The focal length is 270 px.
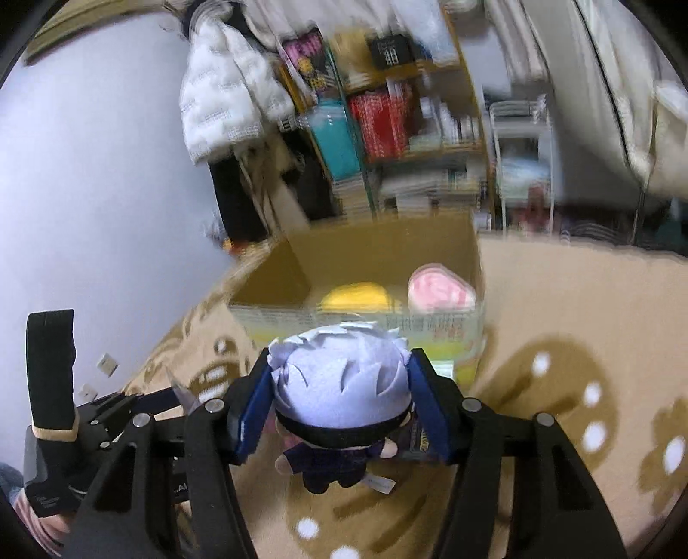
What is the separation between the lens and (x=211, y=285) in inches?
51.40

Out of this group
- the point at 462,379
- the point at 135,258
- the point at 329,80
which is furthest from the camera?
the point at 135,258

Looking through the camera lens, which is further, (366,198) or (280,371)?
(366,198)

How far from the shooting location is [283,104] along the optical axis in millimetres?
860

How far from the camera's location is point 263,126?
884 millimetres

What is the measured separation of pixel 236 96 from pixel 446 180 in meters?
0.867

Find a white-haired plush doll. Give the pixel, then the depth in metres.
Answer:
(339,387), 0.095 metres

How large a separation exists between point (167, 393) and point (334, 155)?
3.339 feet

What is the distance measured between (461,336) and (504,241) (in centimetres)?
27.5

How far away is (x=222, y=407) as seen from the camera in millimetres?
73

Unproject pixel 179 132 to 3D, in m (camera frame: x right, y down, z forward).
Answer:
(-0.847, -0.790, 1.009)

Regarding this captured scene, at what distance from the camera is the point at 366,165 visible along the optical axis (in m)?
0.976

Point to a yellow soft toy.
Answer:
[358, 297]

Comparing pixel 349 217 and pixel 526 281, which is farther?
pixel 349 217

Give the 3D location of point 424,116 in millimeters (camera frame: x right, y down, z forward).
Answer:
(318, -658, 845)

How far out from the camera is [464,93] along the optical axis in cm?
81.7

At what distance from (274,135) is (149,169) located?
64.7cm

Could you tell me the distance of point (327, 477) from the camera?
121 millimetres

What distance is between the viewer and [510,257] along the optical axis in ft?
1.089
